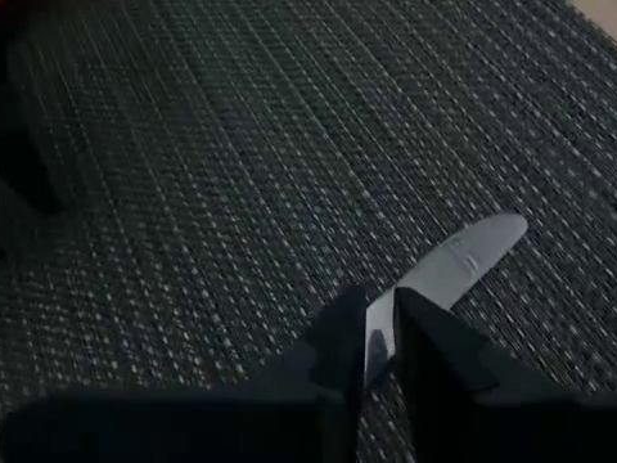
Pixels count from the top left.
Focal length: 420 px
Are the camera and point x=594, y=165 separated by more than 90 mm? yes
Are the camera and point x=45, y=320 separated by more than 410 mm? no
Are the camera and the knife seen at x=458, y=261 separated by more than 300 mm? no
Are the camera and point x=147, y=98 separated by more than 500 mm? no
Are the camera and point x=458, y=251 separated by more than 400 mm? no
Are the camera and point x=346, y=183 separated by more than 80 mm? yes
